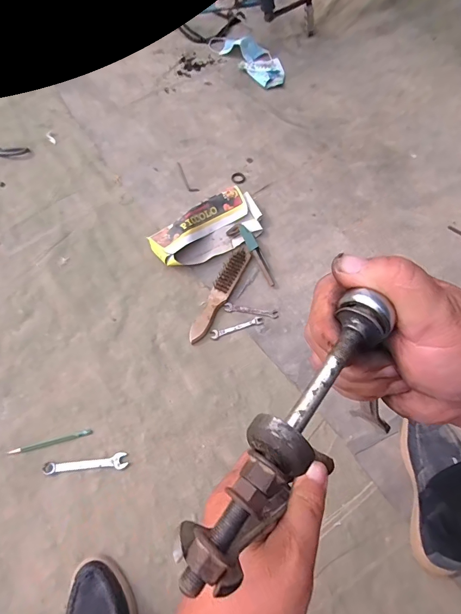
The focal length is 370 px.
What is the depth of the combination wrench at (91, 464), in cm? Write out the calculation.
Edge pixels: (42, 468), (129, 462)
Physical span across the line of sight ≈ 16.7 cm
Span in pixels = √((129 − 42)² + (468 − 462)²) = 87 px
Distance from the camera = focal length × physical span / span in pixels = 370 × 16.7 / 87 = 71.0 cm
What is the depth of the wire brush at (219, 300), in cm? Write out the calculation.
Edge pixels: (245, 247), (192, 344)
Physical span across the line of sight ≈ 25.3 cm
Span in pixels = √((245 − 192)² + (344 − 247)²) = 111 px
Distance from the camera = focal length × physical span / span in pixels = 370 × 25.3 / 111 = 84.3 cm
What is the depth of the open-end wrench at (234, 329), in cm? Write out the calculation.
Edge pixels: (210, 336), (263, 320)
Physical span across the line of sight ≈ 12.3 cm
Span in pixels = √((263 − 210)² + (336 − 320)²) = 55 px
Distance from the camera = focal length × physical span / span in pixels = 370 × 12.3 / 55 = 82.7 cm
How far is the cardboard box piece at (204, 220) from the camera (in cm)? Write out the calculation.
Edge pixels: (157, 257), (255, 202)
Physical span across the line of sight ≈ 27.6 cm
Span in pixels = √((255 − 157)² + (257 − 202)²) = 112 px
Distance from the camera = focal length × physical span / span in pixels = 370 × 27.6 / 112 = 91.2 cm
